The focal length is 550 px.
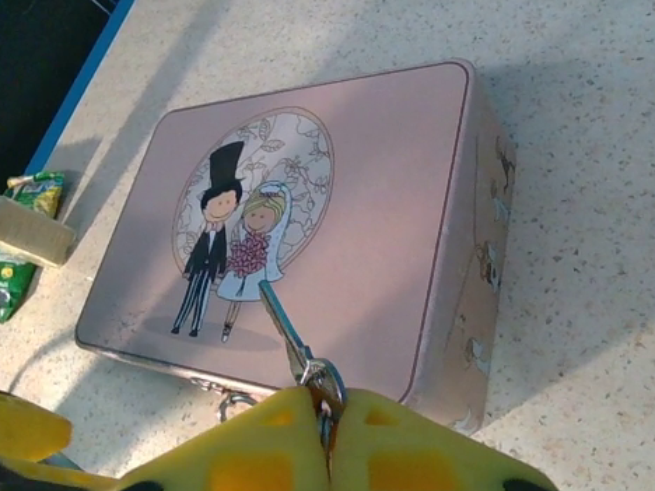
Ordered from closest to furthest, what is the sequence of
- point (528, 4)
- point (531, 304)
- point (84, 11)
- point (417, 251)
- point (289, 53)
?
point (417, 251) → point (531, 304) → point (528, 4) → point (289, 53) → point (84, 11)

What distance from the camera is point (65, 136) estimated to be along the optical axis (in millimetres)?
680

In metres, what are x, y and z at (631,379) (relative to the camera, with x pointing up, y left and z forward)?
(-0.062, -0.140, 0.255)

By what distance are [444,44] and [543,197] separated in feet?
0.503

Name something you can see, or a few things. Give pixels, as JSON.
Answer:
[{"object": "key", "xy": [283, 319]}]

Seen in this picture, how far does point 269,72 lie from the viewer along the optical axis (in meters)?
0.500

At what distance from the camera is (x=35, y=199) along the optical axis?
0.598 m

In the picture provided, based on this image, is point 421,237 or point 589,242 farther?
point 589,242

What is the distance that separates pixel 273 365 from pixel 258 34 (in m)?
0.386

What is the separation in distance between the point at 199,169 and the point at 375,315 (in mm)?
171

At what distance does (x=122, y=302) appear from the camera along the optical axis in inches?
13.39

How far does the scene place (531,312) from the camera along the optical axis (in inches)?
11.47

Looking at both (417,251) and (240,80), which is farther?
(240,80)

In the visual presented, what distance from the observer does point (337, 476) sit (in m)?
0.066

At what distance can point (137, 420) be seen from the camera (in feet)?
1.356

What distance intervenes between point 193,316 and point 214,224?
56 mm

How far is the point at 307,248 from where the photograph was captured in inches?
10.91

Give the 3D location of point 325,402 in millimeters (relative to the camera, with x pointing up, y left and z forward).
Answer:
(-24, 0, 87)
